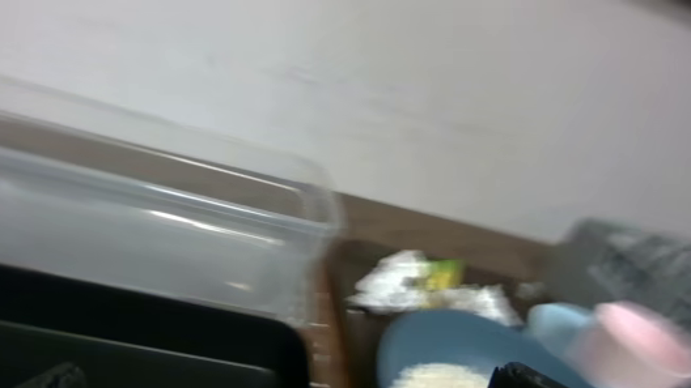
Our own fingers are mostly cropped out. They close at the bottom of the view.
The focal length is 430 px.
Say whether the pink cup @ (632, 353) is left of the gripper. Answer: nope
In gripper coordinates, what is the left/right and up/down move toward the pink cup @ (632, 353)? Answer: 10.2in to the right, then 5.8in down
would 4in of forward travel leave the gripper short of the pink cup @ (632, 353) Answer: yep
